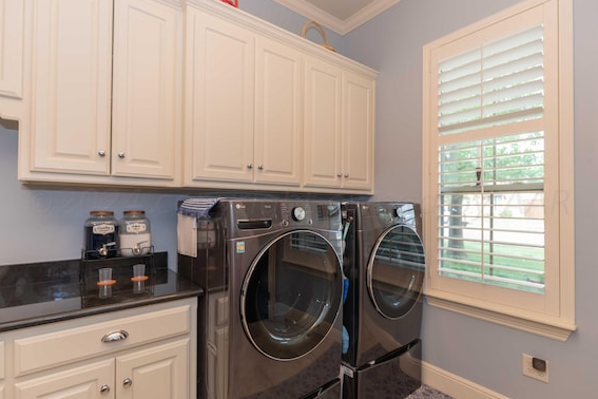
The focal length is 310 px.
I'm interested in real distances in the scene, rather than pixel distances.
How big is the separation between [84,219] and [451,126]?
226 cm

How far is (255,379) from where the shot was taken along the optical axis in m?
1.32

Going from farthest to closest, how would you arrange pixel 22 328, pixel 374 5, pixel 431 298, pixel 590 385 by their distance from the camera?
pixel 374 5 → pixel 431 298 → pixel 590 385 → pixel 22 328

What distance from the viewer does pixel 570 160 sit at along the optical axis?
1.53m

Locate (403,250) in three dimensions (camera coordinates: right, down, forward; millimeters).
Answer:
(658, 324, 1930)

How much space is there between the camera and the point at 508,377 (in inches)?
67.9

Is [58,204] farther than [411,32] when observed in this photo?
No

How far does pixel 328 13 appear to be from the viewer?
2.61 m

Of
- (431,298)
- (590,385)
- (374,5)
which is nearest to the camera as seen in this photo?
(590,385)

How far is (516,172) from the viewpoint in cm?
170

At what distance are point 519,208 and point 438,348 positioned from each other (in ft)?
3.43

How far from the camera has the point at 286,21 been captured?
2.43m

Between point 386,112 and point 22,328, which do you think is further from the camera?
point 386,112

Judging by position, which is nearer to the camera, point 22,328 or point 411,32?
point 22,328

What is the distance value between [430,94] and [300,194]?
1205mm

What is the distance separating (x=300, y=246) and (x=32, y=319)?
40.9 inches

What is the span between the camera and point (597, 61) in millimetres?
1466

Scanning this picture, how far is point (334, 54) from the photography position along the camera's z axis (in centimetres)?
220

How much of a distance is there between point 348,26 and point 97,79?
2.13 meters

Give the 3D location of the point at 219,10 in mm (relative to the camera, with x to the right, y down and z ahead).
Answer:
(-427, -1020, 1670)

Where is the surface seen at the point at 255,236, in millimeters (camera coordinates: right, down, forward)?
(-187, 162, 1319)

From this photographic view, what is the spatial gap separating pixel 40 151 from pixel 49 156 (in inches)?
1.3

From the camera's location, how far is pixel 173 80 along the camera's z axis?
5.26 ft
